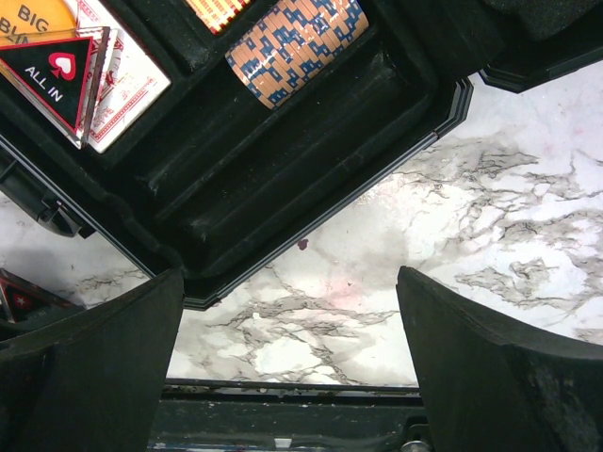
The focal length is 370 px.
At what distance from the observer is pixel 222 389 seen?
0.34 meters

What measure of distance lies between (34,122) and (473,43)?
235mm

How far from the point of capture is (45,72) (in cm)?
19.9

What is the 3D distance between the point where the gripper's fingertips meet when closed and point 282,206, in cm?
8.7

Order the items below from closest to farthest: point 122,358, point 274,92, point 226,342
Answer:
point 122,358
point 274,92
point 226,342

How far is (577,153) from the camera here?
245 mm

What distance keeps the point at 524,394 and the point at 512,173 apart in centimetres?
22.6

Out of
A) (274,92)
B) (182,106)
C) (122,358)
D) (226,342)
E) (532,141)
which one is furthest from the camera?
(226,342)

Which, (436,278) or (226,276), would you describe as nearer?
(226,276)

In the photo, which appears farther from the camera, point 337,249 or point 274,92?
point 337,249

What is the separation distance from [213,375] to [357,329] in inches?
5.43

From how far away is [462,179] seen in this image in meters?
0.25

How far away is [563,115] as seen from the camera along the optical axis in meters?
0.23

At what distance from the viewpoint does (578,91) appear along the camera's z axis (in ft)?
0.75

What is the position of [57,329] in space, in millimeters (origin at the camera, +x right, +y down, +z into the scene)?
(-59, 24, 87)

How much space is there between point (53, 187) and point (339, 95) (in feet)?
0.58

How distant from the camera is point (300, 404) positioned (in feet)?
1.13

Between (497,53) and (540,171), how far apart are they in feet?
0.39

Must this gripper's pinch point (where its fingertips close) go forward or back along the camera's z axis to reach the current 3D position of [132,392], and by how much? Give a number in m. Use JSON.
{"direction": "back", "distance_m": 0.046}

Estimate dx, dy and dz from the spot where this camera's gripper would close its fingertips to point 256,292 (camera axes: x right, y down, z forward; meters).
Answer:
(-0.032, 0.031, 0.146)

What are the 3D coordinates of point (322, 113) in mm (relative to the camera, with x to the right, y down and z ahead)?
(11, -72, 230)

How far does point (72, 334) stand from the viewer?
0.270 feet

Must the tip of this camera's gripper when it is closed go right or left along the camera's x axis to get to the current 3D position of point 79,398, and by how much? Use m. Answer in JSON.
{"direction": "left", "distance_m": 0.043}

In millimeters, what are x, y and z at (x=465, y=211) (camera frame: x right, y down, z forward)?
(116, -12, 263)

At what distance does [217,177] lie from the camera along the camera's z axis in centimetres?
23.3

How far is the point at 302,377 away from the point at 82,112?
10.44 inches
